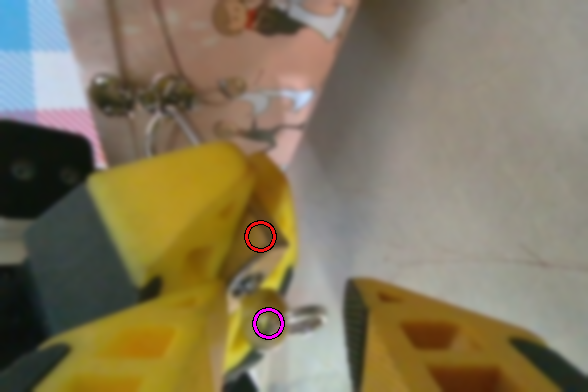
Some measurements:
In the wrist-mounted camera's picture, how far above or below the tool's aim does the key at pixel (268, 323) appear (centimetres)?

down by 1.9

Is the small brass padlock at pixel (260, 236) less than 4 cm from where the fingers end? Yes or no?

Yes.

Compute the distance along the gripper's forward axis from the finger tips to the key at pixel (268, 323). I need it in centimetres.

0.9

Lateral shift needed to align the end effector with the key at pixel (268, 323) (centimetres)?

left by 0.5

